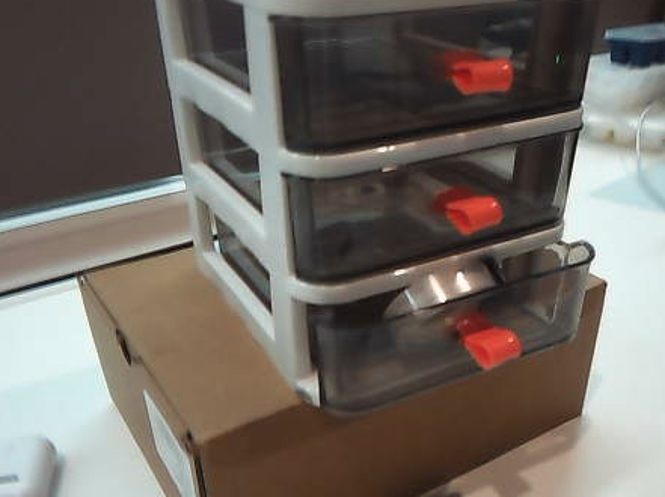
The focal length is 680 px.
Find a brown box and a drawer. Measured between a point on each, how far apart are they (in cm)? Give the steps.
Brown box: at (246, 460), depth ≈ 27.9 cm
Drawer: at (383, 347), depth ≈ 26.3 cm
Offset in the image plane ≈ 7.3 cm
Depth offset = 27.9 − 26.3 = 1.6 cm
Distance = √(offset in the image plane² + depth offset²) = √(7.3² + 1.6²) = 7.5 cm
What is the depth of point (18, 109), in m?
0.594
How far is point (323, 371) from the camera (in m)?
0.262
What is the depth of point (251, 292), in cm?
33.5
